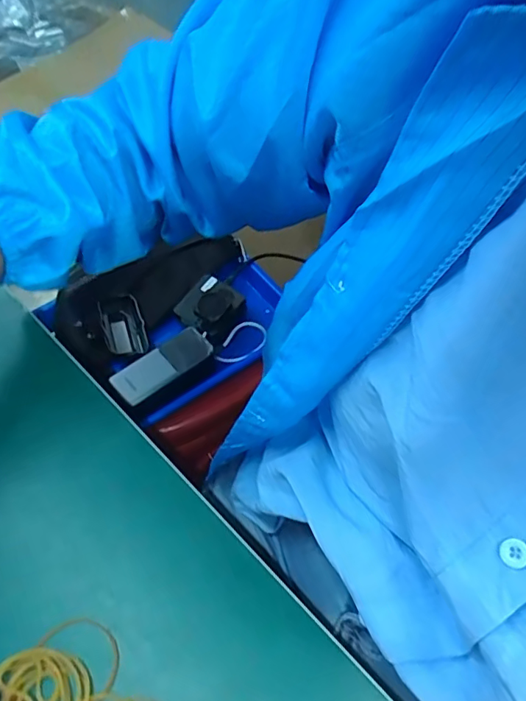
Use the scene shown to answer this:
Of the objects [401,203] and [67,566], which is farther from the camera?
[67,566]

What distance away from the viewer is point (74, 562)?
284 millimetres

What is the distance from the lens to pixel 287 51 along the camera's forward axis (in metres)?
0.24

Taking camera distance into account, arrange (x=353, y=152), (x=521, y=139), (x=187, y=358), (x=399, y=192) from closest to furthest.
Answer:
(x=521, y=139)
(x=399, y=192)
(x=353, y=152)
(x=187, y=358)

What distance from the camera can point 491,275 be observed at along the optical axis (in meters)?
0.19

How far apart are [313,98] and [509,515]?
206 millimetres

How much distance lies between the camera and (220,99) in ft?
0.92

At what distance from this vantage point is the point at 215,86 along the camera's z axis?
283 millimetres

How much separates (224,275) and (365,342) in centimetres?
52.3

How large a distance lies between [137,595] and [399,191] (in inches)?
9.56

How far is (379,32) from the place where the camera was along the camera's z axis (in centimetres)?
18.5

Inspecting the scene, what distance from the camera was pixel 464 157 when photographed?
0.576ft

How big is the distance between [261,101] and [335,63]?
4.9cm

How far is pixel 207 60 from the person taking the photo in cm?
29.0

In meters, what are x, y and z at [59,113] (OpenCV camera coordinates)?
(-0.133, -0.155, 0.339)

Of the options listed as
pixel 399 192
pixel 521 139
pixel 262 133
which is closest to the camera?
pixel 521 139

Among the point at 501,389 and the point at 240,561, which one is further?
the point at 240,561

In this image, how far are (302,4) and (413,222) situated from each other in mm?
115

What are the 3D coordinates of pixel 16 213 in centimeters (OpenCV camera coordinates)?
(-14.7, -8.2, 30.7)

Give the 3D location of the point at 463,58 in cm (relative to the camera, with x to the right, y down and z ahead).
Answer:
(6.4, -9.2, 16.5)

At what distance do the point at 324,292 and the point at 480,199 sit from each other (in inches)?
3.32

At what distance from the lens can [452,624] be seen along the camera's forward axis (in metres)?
0.27

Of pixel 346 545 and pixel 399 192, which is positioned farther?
pixel 346 545
